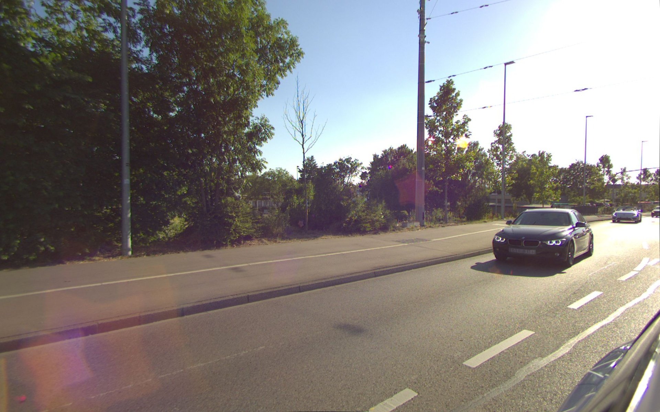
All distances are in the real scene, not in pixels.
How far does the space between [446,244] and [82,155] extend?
34.9 feet

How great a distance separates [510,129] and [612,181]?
34899mm

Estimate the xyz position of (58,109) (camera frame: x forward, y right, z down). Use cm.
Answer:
(791, -619, -208)

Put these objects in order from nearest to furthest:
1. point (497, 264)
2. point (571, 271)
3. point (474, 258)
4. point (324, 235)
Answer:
point (571, 271) < point (497, 264) < point (474, 258) < point (324, 235)

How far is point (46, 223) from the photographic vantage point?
7463 mm

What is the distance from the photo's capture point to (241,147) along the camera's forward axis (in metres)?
11.1

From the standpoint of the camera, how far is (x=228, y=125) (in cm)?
968

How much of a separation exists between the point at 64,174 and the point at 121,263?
2.45 metres

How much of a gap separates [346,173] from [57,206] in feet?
31.5

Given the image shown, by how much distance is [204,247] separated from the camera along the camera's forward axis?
31.1 ft

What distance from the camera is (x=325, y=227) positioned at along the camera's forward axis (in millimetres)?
13545

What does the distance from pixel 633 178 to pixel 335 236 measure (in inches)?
2734

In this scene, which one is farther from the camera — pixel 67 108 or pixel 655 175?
pixel 655 175

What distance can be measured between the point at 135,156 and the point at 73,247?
8.96ft

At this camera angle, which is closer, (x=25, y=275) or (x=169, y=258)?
(x=25, y=275)

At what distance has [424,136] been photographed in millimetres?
18314

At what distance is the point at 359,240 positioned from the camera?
11421 millimetres

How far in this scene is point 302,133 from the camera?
40.8ft

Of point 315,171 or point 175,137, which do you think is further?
point 315,171

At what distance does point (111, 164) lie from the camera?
8444 mm

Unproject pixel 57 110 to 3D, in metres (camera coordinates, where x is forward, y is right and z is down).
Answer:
(7.89, -6.19, -2.05)

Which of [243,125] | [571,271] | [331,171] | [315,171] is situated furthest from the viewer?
[331,171]

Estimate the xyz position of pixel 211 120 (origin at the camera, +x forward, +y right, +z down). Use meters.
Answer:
(9.25, -3.09, -2.13)
